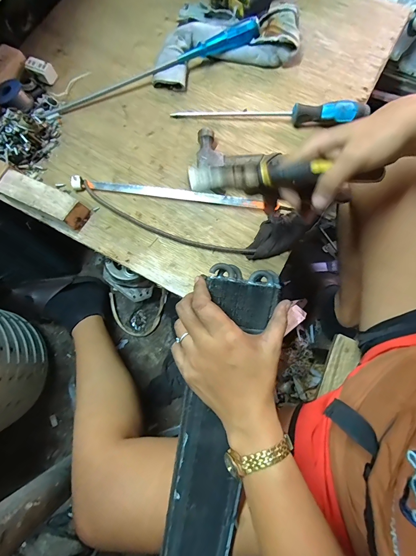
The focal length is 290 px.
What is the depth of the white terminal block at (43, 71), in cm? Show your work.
Edges: (25, 61), (57, 79)
Actual size ~ 6.3 cm
Size in pixels = sqrt((57 - 25)**2 + (79 - 61)**2) = 37 px
Depth = focal length * actual size / size in pixels = 290 * 6.3 / 37 = 49.4 cm
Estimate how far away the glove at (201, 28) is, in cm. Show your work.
Edges: (162, 46), (299, 47)
Actual size ~ 22.7 cm
Size in pixels = sqrt((299 - 162)**2 + (47 - 46)**2) = 137 px
Depth = focal length * actual size / size in pixels = 290 * 22.7 / 137 = 48.1 cm
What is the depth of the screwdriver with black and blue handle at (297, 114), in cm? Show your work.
Edges: (171, 117), (367, 104)
Actual size ~ 30.7 cm
Size in pixels = sqrt((367 - 171)**2 + (117 - 104)**2) = 196 px
Depth = focal length * actual size / size in pixels = 290 * 30.7 / 196 = 45.4 cm
